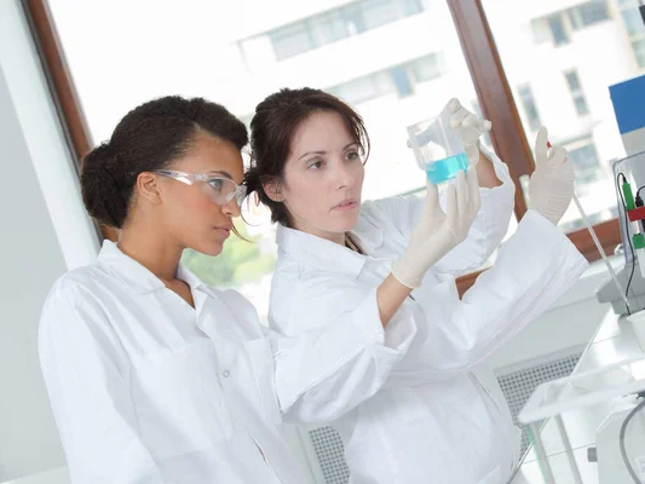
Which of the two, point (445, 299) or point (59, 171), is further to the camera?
point (59, 171)

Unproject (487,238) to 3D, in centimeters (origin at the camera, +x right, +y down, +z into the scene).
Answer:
(38, -1, 205)

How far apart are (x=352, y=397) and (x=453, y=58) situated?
198 centimetres

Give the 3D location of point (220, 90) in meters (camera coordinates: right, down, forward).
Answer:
(-0.39, -0.59, 3.46)

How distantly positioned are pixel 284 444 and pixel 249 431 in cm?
13

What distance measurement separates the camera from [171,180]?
1.73m

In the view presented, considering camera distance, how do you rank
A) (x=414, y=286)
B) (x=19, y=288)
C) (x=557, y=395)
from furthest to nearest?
(x=19, y=288) > (x=414, y=286) > (x=557, y=395)

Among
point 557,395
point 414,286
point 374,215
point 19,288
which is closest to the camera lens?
point 557,395

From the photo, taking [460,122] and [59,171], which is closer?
[460,122]

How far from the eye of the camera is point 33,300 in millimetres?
3126

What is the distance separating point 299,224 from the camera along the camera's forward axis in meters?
1.96

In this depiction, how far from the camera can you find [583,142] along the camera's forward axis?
323 centimetres

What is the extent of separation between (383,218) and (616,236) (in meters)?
1.42

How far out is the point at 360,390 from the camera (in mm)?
1608

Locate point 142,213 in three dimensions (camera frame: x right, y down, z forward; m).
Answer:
(-0.36, -0.06, 1.76)

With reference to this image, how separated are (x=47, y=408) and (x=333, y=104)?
1.82 metres

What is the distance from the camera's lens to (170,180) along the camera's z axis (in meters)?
1.73

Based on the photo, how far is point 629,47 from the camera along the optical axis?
316 centimetres

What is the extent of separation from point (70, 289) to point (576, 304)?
1.97 meters

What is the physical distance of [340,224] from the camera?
1.84 meters

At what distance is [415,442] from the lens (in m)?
1.74

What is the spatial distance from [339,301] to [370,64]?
1804mm

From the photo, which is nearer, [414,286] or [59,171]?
[414,286]
